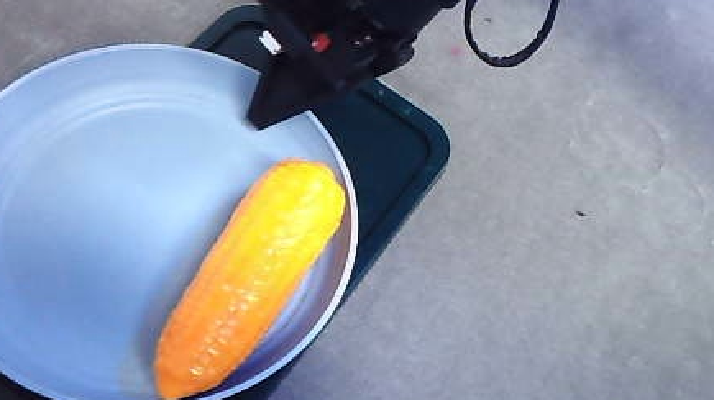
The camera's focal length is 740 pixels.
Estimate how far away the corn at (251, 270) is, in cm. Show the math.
Real size ≈ 13.4 cm
Edges: (165, 399), (322, 165)
Apparent size = √((322 - 165)² + (399 - 165)²) = 282 px
Depth = focal length × real size / apparent size = 740 × 13.4 / 282 = 35.2 cm
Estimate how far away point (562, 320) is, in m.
0.423
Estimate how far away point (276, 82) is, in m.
0.389
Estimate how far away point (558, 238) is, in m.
0.444
